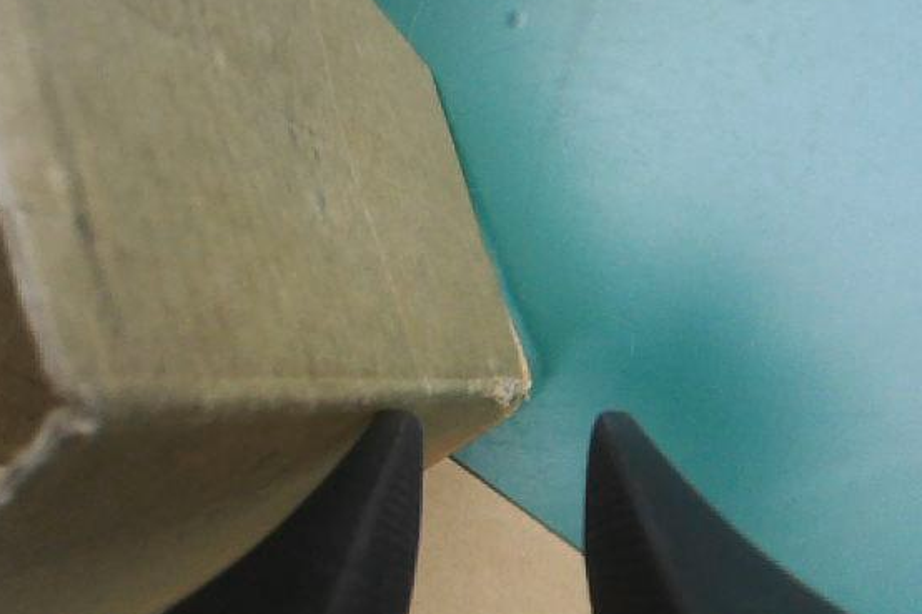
### Break down the path from the hand to the smooth teal-green cover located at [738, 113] into its three gripper-frame parts.
Roughly 6.7 cm to the right, 2.8 cm up and 12.9 cm forward.

